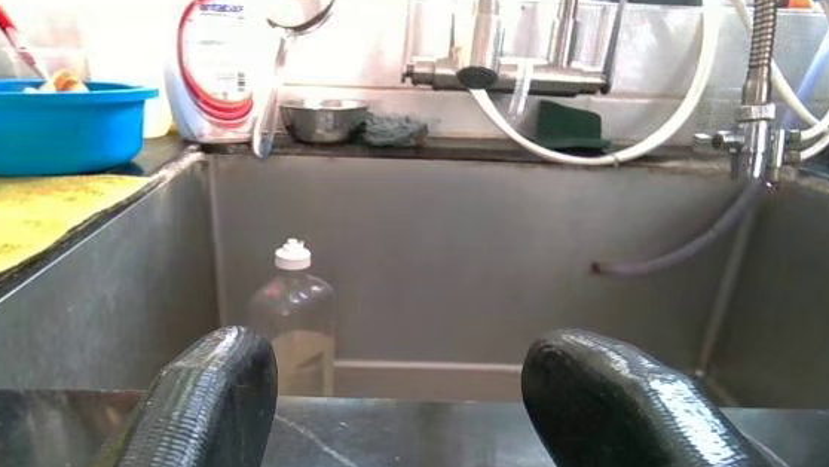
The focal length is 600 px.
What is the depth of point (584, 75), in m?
0.532
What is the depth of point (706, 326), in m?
0.606
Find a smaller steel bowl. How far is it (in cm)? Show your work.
Pixel: (314, 121)
Edge pixels: (284, 121), (363, 121)
Size in pixels = 363 − 284 = 79 px
Real size ≈ 7.1 cm
Depth = focal length × real size / size in pixels = 600 × 7.1 / 79 = 53.9 cm
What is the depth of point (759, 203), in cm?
54.4
